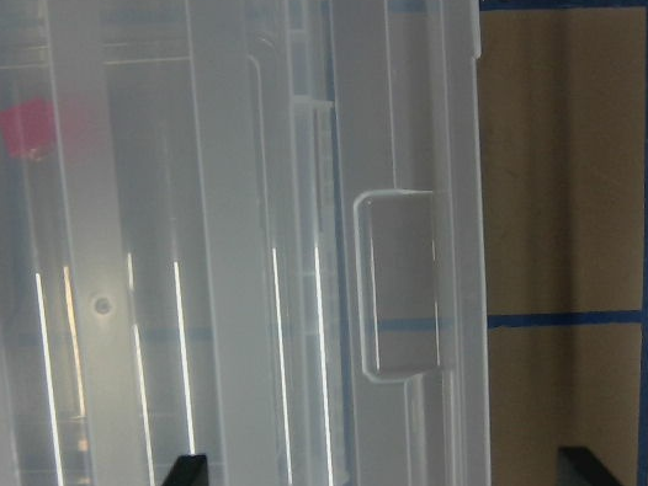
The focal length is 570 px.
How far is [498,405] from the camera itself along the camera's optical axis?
1.459ft

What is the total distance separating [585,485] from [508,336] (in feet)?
1.072

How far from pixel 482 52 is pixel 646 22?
12.5 centimetres

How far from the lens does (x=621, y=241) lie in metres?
0.433

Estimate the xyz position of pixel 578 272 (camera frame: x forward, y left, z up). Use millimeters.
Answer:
(436, -197, -23)

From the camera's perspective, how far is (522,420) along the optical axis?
1.462 feet

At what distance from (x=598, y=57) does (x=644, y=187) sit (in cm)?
10.5

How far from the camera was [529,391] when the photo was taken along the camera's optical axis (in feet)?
1.456

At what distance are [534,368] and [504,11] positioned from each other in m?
0.273

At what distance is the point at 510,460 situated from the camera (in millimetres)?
448

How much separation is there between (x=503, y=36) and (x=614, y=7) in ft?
0.281

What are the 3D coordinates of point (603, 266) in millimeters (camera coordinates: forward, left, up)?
(435, -217, -18)

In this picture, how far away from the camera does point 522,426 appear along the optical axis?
1.463ft

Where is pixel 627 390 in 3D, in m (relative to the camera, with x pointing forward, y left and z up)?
(0.442, -0.241, -0.117)

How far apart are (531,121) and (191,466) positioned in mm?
376

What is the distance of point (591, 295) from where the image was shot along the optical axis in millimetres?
437

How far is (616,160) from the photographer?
0.429 meters

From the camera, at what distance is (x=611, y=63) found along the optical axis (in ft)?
1.387
